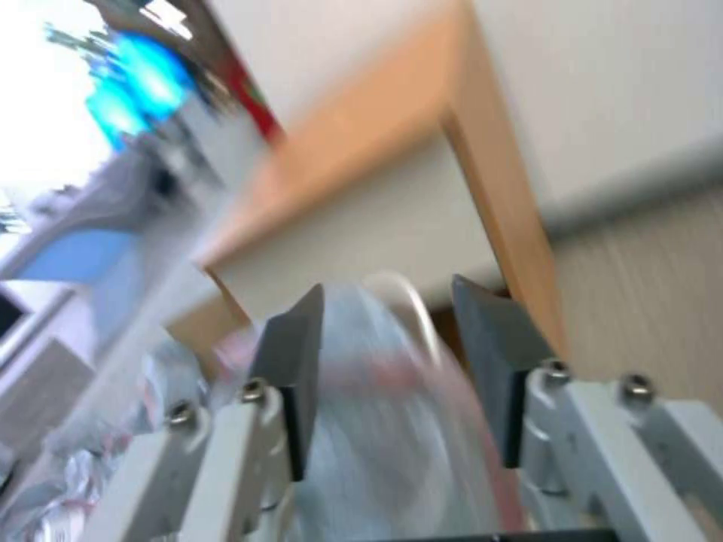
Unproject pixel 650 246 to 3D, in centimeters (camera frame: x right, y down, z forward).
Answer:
(51.2, -3.5, 64.8)

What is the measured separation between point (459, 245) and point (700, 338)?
16.32 inches

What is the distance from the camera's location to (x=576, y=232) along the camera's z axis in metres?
0.745

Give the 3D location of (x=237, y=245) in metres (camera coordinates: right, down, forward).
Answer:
(-0.161, -0.027, 0.470)

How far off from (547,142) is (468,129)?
0.409 m

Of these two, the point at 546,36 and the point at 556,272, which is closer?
the point at 546,36

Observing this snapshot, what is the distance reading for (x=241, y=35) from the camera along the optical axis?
690 mm

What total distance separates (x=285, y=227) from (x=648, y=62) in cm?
59.0

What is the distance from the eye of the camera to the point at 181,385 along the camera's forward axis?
1124 millimetres

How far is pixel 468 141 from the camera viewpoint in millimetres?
334

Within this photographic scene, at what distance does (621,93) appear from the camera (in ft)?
1.963

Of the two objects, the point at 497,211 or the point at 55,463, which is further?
the point at 55,463

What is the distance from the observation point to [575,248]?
0.736 meters

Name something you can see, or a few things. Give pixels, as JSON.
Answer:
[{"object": "bag", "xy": [392, 422]}]

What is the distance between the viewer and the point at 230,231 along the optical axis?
1.692 feet

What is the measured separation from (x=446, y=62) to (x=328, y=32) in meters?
0.342

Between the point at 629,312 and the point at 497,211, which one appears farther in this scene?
the point at 629,312

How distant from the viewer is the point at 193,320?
115.0 cm
